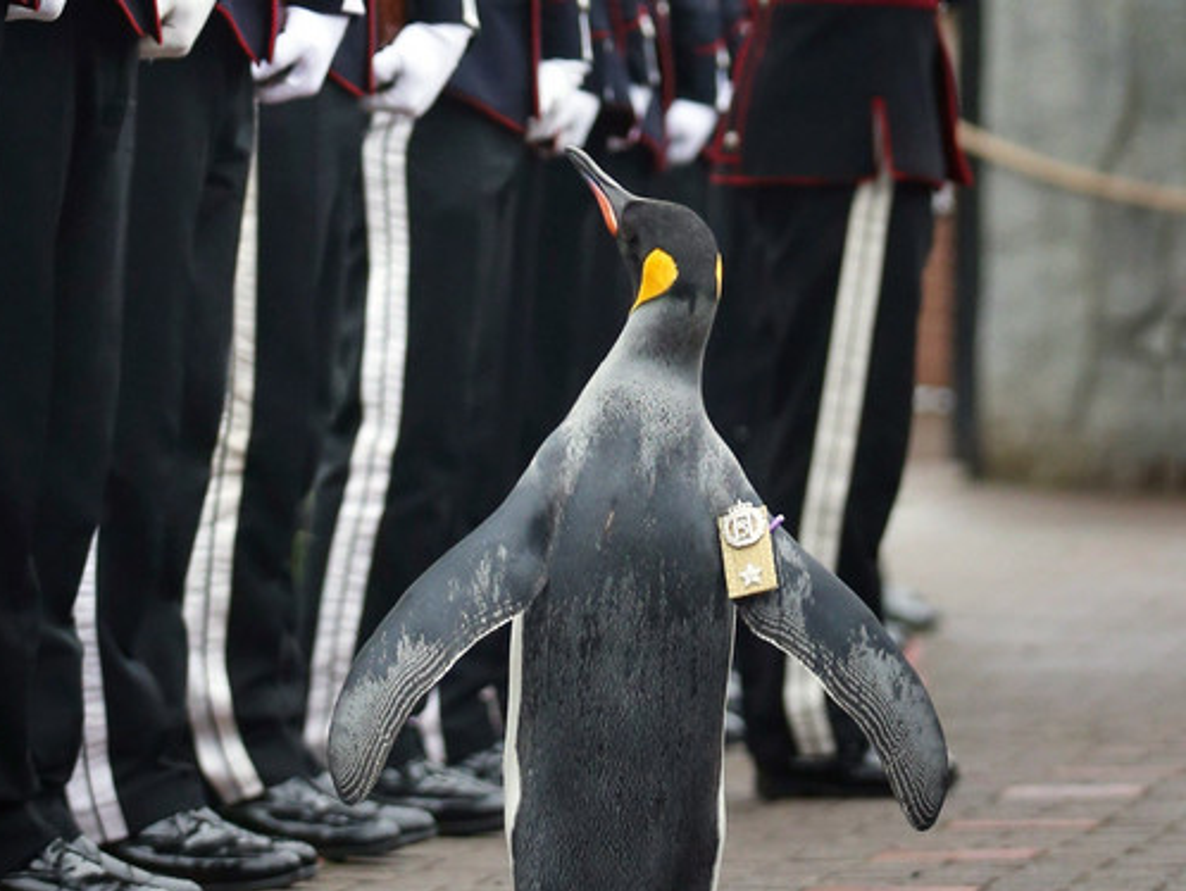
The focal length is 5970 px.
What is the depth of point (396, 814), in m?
9.234
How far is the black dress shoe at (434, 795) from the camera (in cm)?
957.8
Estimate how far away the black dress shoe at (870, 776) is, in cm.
1051.6
